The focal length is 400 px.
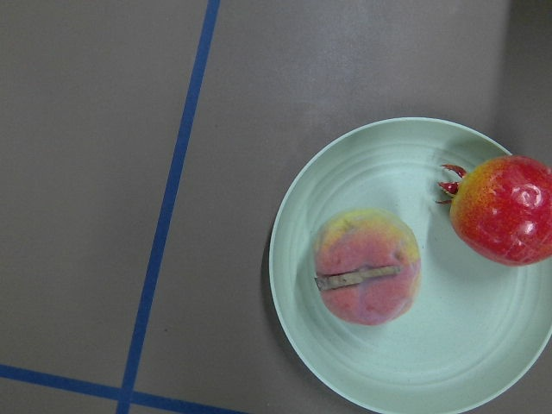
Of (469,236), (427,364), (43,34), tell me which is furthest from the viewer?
(43,34)

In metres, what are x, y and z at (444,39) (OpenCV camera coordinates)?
(0.146, -0.144, 0.345)

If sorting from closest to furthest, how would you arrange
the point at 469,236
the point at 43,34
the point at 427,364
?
the point at 469,236 → the point at 427,364 → the point at 43,34

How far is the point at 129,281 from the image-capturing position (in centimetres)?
32.7

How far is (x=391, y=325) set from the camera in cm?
32.3

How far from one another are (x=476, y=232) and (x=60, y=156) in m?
0.33

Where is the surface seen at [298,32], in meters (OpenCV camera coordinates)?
(0.020, -0.150, 0.344)

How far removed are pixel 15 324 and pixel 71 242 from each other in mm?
80

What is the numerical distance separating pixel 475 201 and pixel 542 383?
0.18 m

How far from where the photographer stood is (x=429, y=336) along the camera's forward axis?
321 millimetres

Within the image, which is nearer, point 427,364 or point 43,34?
point 427,364

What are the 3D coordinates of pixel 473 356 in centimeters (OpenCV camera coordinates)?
(15.7, 12.0, 31.5)

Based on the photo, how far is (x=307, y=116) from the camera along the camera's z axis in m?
0.34

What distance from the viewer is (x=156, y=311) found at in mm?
326

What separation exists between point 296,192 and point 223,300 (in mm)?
107

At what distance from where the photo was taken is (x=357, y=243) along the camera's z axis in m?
0.26

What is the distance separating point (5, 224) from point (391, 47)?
14.11 inches

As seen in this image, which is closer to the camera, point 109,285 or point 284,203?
point 284,203

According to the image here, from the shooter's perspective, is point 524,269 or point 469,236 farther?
point 524,269

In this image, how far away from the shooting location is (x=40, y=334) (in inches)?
12.74

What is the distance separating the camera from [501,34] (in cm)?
34.5

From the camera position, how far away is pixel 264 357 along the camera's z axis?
325mm

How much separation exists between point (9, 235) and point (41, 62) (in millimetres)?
149
